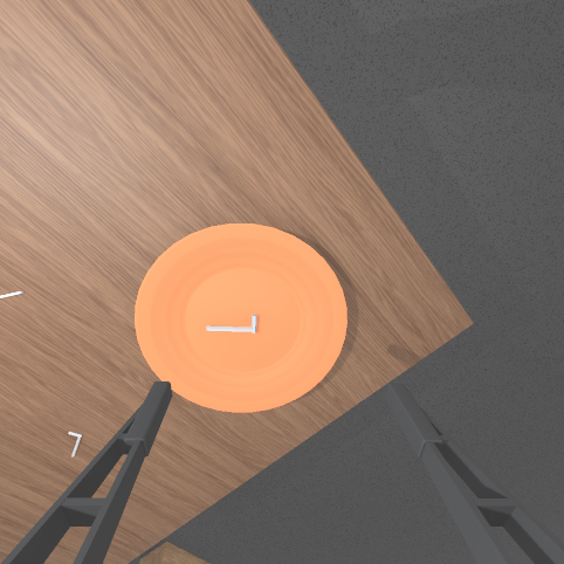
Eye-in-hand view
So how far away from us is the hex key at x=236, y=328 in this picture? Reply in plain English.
Estimated at 33.0 cm.
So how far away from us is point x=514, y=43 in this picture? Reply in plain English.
Estimated at 97.5 cm.
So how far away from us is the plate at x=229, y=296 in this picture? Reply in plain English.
Estimated at 32.1 cm.
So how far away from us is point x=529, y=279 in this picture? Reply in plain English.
Estimated at 126.7 cm.
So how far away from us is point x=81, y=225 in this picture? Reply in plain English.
Estimated at 28.1 cm.
